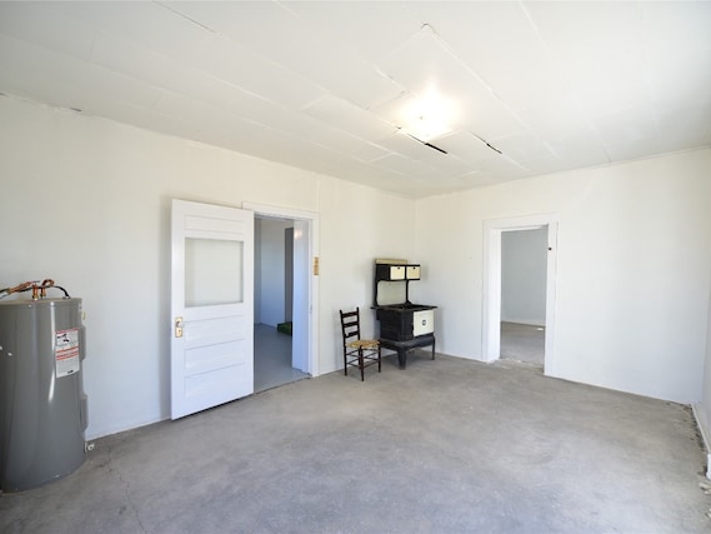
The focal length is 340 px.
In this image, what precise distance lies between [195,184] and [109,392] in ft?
6.52

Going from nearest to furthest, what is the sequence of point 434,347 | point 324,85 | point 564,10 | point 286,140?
point 564,10, point 324,85, point 286,140, point 434,347

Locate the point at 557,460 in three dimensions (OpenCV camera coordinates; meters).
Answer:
(1.49, 1.43, 2.44)

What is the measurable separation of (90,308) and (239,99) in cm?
207

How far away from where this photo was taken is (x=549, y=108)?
2572 millimetres

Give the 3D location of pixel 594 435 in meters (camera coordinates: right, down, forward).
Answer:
(2.03, 1.43, 2.81)

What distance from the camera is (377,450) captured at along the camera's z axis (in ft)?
8.51

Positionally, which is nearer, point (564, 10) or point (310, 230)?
point (564, 10)

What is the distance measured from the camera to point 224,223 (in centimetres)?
341

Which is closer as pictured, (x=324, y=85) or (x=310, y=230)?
(x=324, y=85)

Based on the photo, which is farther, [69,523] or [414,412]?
[414,412]

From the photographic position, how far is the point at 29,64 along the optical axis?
2.10 meters

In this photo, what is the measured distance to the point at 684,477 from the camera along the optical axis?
88.2 inches

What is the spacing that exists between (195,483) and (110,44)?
2702 mm

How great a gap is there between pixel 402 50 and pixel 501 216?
3483mm

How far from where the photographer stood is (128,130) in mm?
2950

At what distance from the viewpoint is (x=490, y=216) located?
16.2ft

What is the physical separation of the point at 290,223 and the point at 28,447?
595cm

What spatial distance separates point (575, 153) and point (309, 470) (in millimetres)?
3946

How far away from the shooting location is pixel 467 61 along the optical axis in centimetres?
202

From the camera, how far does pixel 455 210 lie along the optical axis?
5.35 m

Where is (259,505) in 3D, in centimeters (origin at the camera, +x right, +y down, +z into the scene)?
(-57, 143, 202)

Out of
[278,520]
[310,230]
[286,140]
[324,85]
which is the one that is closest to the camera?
[278,520]
